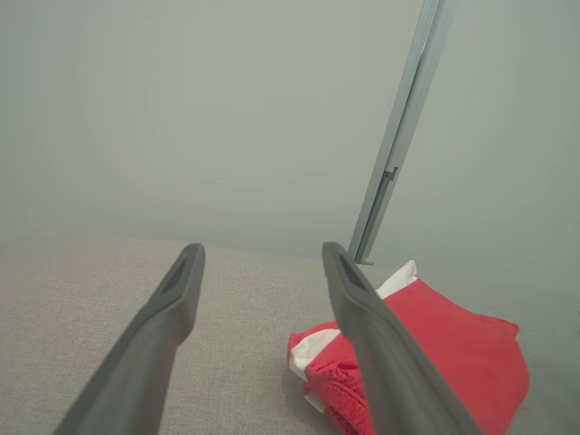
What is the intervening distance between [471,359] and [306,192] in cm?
51.8

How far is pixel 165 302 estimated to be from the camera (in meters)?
0.07

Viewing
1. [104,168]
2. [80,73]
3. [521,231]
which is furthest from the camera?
[521,231]

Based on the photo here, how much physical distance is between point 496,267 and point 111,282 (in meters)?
0.99

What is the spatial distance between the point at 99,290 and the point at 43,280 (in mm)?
69

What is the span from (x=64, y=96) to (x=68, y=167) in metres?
0.15

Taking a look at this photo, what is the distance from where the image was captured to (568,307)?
51.2cm

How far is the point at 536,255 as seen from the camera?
889 mm

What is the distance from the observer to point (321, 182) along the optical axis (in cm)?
73.3

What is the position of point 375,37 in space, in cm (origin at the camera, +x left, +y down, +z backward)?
(-17.8, -37.7, -63.9)

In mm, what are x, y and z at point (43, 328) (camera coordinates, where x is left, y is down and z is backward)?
(221, 100, -240)

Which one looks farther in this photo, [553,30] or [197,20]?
[553,30]

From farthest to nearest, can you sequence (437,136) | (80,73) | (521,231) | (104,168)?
1. (521,231)
2. (437,136)
3. (104,168)
4. (80,73)

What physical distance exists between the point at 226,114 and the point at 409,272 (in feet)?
1.58

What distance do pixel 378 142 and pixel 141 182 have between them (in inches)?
22.10

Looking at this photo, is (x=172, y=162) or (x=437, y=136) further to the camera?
(x=437, y=136)

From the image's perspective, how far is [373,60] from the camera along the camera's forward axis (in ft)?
2.15

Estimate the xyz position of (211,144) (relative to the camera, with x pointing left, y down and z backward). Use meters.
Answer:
(0.176, -0.163, -0.655)

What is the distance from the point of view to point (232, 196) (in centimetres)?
70.5

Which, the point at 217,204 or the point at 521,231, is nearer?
the point at 217,204

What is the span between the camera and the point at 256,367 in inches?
9.90

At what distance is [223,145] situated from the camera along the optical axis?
0.66 meters

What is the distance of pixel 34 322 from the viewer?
9.64 inches
